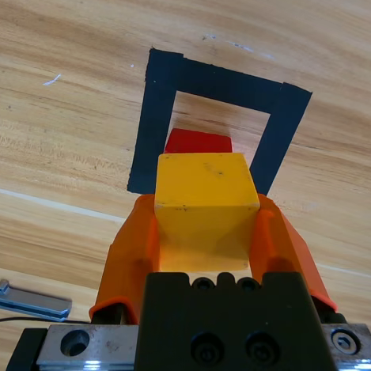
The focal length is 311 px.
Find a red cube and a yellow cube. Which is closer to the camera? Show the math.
Red cube: at (198, 139), depth: about 19.9 cm
Yellow cube: at (205, 209), depth: about 12.0 cm
Comparison: 12.0 < 19.9
Closer: yellow cube
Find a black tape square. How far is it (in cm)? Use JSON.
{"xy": [277, 141], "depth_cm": 20.9}
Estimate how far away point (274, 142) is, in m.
0.209
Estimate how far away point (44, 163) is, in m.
0.229
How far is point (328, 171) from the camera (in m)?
0.217
